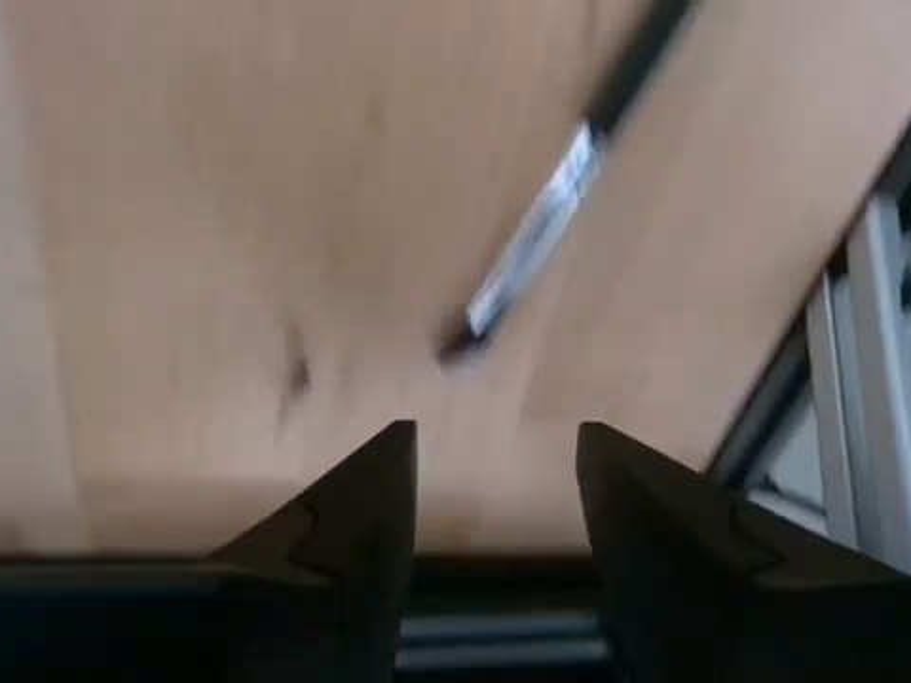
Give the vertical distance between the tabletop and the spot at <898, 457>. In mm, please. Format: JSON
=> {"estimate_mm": 33}
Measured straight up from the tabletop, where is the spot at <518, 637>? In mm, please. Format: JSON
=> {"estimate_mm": 15}
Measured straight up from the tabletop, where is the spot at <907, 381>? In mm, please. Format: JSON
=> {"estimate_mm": 23}
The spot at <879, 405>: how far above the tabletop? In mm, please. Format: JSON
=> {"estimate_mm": 24}
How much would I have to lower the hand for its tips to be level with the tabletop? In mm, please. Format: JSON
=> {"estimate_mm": 25}
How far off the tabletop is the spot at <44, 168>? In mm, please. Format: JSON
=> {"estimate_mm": 0}
